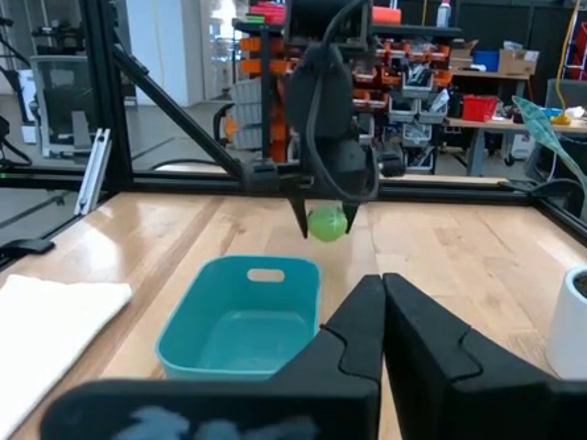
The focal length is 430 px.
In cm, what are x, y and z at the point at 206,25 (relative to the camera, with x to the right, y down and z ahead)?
(-96.0, -218.5, 491.0)

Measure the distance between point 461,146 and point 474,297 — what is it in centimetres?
330.6

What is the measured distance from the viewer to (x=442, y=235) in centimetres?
57.7

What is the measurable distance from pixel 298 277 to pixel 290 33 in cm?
22.3

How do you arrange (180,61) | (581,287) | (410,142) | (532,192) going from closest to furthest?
(581,287)
(532,192)
(410,142)
(180,61)

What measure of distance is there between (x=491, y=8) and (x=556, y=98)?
1.37 metres

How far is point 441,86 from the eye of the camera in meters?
2.04

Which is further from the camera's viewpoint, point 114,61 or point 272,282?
point 114,61

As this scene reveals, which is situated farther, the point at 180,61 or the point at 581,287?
the point at 180,61

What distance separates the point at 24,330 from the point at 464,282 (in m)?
0.42

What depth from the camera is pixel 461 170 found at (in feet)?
9.99

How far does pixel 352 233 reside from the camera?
0.58 m

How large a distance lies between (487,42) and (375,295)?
3.99 metres

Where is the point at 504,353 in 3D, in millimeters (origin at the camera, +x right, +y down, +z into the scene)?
(32, 20, 61)

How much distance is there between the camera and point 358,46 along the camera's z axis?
38.0 centimetres

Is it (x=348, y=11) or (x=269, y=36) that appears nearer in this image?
(x=348, y=11)

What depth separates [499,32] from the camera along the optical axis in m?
3.38

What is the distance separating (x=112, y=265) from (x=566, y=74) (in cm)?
406.0

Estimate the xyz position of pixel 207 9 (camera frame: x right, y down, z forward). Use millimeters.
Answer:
(-940, -2347, 4871)

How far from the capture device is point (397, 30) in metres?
2.00

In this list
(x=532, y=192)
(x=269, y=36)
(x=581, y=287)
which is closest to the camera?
(x=581, y=287)

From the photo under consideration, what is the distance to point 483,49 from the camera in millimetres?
3424

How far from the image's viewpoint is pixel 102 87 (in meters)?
0.69
